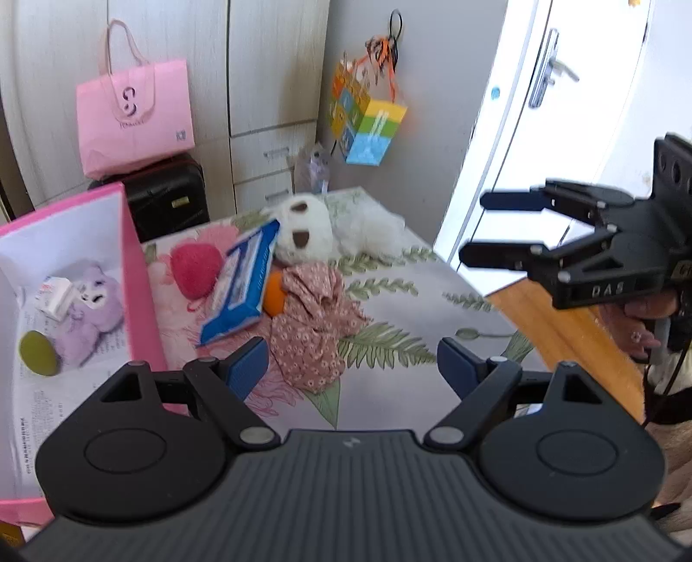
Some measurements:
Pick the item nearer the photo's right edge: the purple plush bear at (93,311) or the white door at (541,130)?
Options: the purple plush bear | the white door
the white door
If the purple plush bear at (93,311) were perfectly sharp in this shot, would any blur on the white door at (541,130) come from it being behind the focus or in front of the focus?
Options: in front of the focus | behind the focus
behind the focus
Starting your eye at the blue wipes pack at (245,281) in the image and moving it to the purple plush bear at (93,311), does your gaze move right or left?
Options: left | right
left
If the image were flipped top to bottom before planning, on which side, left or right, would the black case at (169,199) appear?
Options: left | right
left
